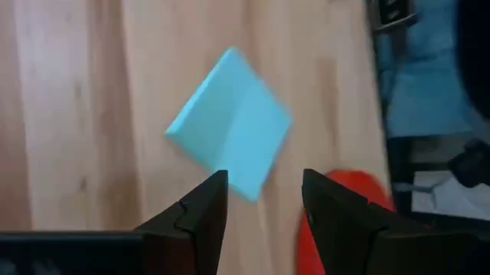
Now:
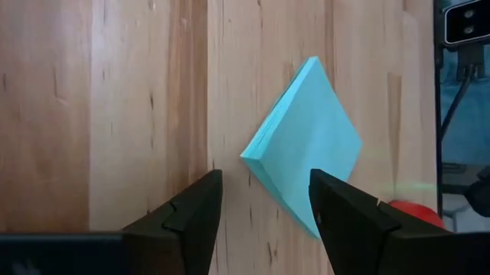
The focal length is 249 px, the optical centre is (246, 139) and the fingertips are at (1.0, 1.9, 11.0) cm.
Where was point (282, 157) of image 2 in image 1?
[203, 132]
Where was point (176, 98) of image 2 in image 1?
[100, 89]
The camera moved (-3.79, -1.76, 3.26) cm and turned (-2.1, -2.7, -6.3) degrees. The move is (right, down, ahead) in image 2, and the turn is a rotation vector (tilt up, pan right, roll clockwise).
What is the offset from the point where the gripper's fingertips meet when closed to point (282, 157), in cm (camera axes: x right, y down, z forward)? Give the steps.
Same point in image 1: (203, 132)
Lens distortion: small
Without the rotation = (203, 132) rotated by (2.1, 2.7, 6.3) degrees = (216, 119)
Shift in x = 216 - 282 = -66 px
Pixels from centre = 216 - 246 = -30 px
Depth = (focal length * move right - pixels from centre * move ahead) / shift = (249 * (-3.79) - (-30) * 3.26) / (-66) = (-943.71 - (-97.8)) / (-66) = -845.91 / (-66) = 12.8 cm
Right of the camera = (x - centre x) * depth / focal length = (282 - 246) * 12.8 / 249 = 1.9 cm
Down from the camera = (y - centre y) * depth / focal length = (157 - 139) * 12.8 / 249 = 0.9 cm
Offset = (right, down, depth) - fingertips = (1.9, 0.9, 12.8) - (1.0, 1.9, 11.0) = (0.9, -1.0, 1.8) cm
Between the fingers? no
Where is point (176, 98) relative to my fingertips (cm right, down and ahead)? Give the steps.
Same point in image 1: (100, 89)
Lens distortion: small
Without the rotation = (100, 89) rotated by (2.1, 2.7, 6.3) degrees = (121, 66)
Shift in x = 121 - 176 = -55 px
Pixels from centre = 121 - 246 = -125 px
Depth = (focal length * move right - pixels from centre * move ahead) / shift = (249 * (-3.79) - (-125) * 3.26) / (-55) = (-943.71 - (-407.5)) / (-55) = -536.21 / (-55) = 9.7 cm
Right of the camera = (x - centre x) * depth / focal length = (176 - 246) * 9.7 / 249 = -2.7 cm
Down from the camera = (y - centre y) * depth / focal length = (98 - 139) * 9.7 / 249 = -1.6 cm
Offset = (right, down, depth) - fingertips = (-2.7, -1.6, 9.7) - (1.0, 1.9, 11.0) = (-3.7, -3.5, -1.3) cm
Between the fingers? no
